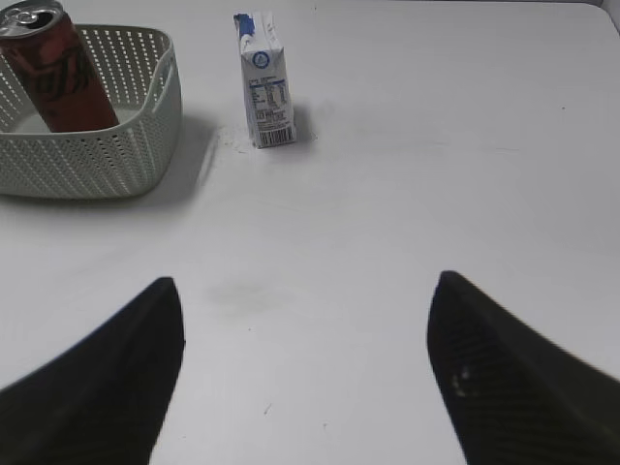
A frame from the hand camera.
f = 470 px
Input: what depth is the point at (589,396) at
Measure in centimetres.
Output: 7.0 cm
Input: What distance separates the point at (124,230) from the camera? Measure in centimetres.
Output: 41.5 cm
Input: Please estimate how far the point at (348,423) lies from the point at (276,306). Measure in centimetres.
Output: 9.8 cm
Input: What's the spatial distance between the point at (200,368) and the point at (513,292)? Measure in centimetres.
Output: 23.5 cm
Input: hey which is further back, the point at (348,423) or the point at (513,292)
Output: The point at (513,292)
